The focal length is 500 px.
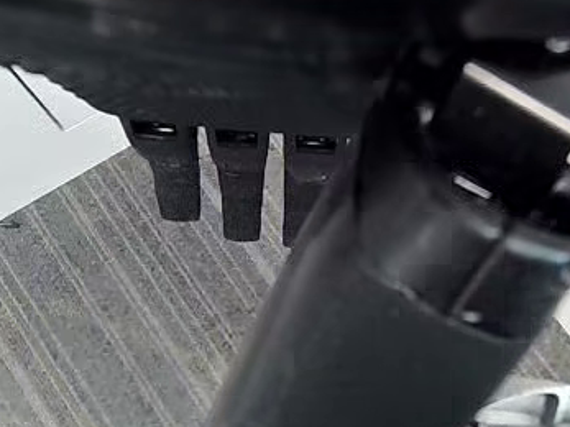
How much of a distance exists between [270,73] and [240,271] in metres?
0.62

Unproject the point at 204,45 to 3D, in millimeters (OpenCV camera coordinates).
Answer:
(-9, -19, 60)

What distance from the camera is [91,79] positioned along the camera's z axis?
2.80 inches

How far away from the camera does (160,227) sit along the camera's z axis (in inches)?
27.28

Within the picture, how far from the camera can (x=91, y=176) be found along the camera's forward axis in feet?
2.32

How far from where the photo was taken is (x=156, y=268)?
0.68m

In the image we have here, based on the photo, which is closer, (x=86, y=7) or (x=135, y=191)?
(x=86, y=7)

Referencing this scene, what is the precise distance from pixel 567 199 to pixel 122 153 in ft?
2.34

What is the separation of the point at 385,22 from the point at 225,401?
1.99 inches

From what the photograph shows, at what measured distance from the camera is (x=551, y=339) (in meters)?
0.59

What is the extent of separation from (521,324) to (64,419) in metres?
0.70

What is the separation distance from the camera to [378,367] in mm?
54

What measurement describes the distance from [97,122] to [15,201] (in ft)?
0.54

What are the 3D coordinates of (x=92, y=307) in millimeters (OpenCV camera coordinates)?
(-254, 127, 664)

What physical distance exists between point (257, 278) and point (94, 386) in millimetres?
248

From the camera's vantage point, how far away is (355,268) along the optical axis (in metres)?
0.05

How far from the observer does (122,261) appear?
67.7 cm

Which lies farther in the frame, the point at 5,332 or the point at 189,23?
the point at 5,332

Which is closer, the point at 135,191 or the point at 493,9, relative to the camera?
the point at 493,9

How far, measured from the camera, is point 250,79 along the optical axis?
0.07 metres

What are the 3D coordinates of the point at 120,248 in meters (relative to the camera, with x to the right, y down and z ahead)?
(-0.222, 0.050, 0.684)
